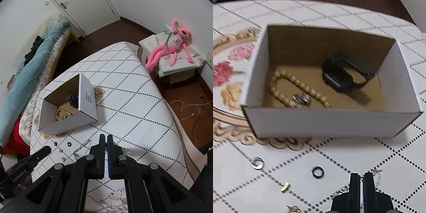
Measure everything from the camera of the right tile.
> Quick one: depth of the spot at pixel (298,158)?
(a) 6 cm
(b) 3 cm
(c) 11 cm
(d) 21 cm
d
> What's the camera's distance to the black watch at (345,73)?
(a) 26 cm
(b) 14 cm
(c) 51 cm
a
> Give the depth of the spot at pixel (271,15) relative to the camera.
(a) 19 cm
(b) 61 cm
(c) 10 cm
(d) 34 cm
d
